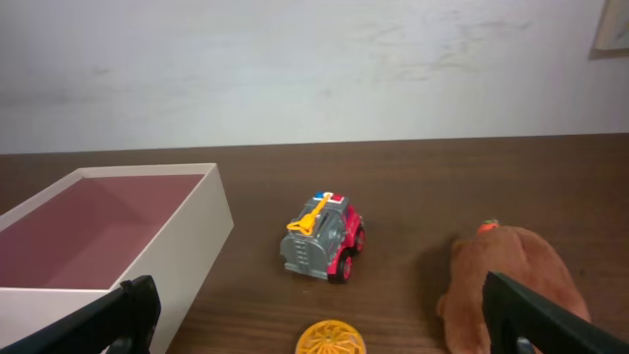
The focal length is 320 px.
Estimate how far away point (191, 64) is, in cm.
60.1
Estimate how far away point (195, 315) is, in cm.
30.1
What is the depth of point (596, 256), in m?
0.31
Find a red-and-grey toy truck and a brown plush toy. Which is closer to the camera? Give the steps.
Red-and-grey toy truck: pixel (324, 240), depth ≈ 29.2 cm
Brown plush toy: pixel (507, 250), depth ≈ 22.6 cm
Compare the depths: 22.6 < 29.2
Closer: brown plush toy
